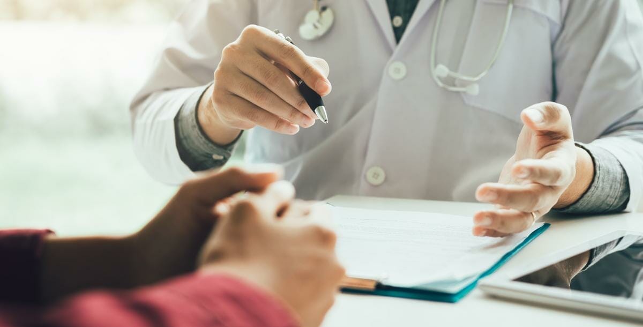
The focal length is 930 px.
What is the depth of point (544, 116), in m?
1.188
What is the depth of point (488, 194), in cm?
108.8
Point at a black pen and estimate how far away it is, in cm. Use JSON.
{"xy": [308, 90], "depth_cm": 123.2}
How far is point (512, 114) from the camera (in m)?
1.500
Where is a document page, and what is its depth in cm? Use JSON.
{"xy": [416, 245], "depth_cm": 109.3}
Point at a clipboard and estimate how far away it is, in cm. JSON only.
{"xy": [425, 292], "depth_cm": 97.1}
